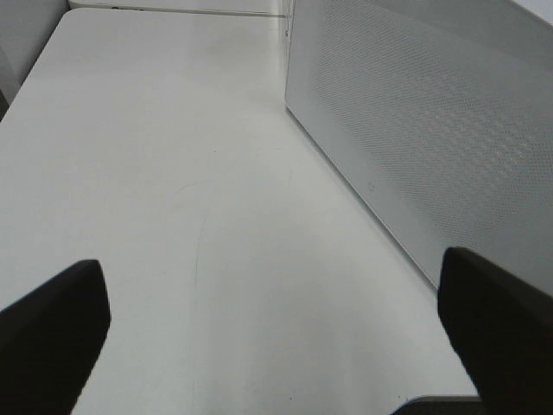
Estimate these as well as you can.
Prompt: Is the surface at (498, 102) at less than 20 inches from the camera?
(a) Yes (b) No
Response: (a)

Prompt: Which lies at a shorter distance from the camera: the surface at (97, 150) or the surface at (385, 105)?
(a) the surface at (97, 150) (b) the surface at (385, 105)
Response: (b)

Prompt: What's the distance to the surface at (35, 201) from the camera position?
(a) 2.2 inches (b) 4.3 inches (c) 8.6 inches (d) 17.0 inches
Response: (d)

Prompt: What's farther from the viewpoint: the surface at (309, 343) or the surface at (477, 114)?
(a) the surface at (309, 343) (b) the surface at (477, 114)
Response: (a)

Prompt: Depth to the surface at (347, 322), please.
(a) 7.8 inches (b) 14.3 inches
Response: (b)

